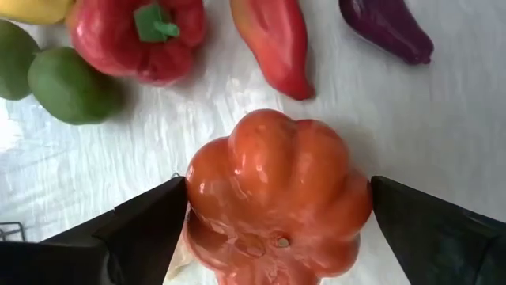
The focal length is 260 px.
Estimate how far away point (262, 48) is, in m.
0.138
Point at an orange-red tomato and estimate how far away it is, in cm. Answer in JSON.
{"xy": [280, 193], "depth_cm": 8.6}
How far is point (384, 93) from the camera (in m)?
0.137
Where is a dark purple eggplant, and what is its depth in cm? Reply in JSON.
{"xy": [380, 19], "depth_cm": 12.0}
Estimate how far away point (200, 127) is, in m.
0.171
